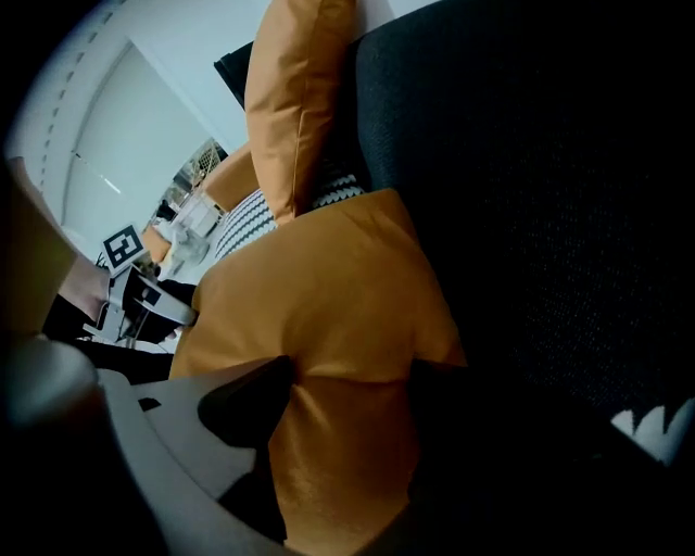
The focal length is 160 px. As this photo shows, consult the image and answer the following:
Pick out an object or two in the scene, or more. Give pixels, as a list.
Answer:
- cushion (314,304)

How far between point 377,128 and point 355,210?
0.137 m

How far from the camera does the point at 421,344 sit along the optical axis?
0.273ft

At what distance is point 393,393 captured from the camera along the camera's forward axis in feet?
0.248

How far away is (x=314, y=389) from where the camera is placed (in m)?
0.083

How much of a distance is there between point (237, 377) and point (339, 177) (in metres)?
0.484

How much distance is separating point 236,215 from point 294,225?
0.553 m

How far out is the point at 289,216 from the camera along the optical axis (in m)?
0.314

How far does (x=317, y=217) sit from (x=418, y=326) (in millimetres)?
133

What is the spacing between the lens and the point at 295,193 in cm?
27.7

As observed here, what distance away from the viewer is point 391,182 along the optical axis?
217mm

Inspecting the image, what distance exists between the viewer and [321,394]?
80 millimetres

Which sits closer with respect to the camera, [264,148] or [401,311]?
[401,311]

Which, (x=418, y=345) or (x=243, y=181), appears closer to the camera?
(x=418, y=345)

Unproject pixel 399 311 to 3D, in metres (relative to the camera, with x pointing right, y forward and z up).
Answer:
(0.028, 0.092, -0.018)

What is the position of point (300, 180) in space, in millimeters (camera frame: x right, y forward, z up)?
(-91, 264, 180)

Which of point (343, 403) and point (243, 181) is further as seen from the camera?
point (243, 181)

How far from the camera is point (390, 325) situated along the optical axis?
0.089 m
